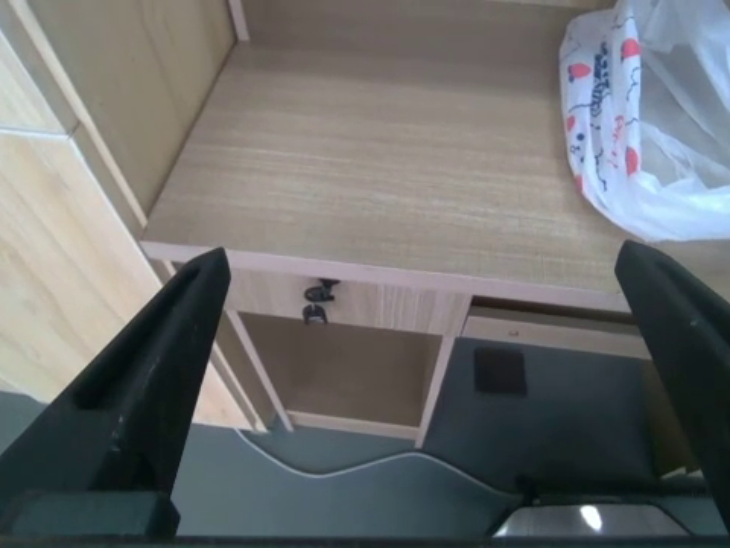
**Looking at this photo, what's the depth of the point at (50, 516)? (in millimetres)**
Approx. 64 millimetres

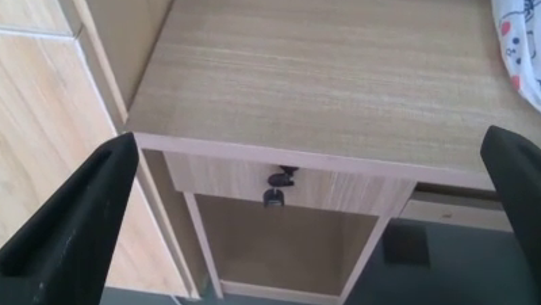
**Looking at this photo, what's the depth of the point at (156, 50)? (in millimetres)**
Approx. 517 millimetres

